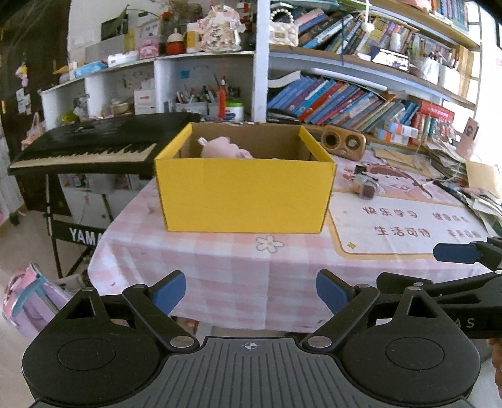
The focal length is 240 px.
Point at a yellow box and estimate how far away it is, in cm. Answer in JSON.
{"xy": [259, 194], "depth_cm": 30.5}
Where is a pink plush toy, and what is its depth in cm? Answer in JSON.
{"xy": [220, 147], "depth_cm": 42.2}
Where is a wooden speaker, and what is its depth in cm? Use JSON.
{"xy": [345, 143], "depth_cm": 61.7}
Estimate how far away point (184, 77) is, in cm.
92.4
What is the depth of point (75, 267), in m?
1.105
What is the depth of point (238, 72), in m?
0.882
